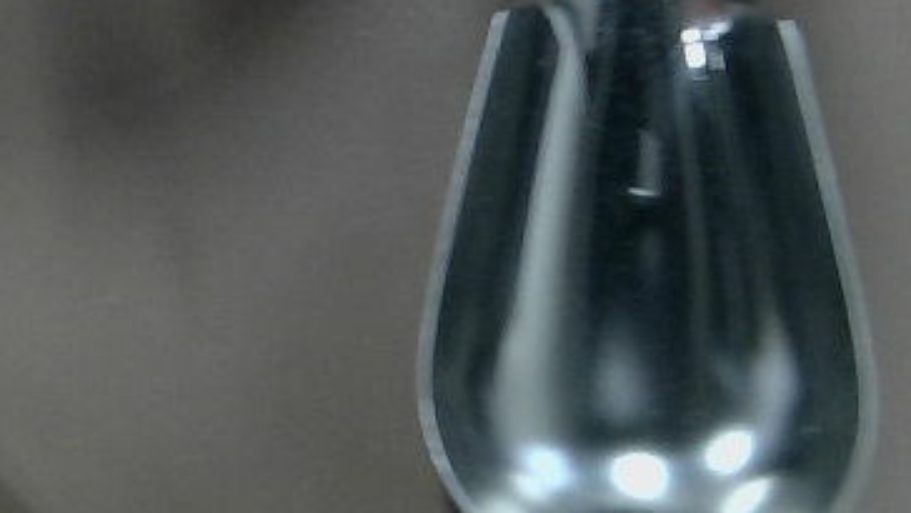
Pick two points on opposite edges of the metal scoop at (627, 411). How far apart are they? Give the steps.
True size ≈ 10.0 cm
Edge pixels: (421, 411), (874, 411)
Size in the image = 874 − 421 = 453 px
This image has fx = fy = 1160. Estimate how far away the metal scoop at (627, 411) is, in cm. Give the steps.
Distance from the camera = focal length × true size / size in the image = 1160 × 10.0 / 453 = 25.6 cm
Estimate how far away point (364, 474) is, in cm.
30.5
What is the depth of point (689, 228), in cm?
27.0
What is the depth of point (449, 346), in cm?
26.1
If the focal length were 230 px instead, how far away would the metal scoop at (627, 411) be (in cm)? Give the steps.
Distance from the camera = focal length × true size / size in the image = 230 × 10.0 / 453 = 5.1 cm
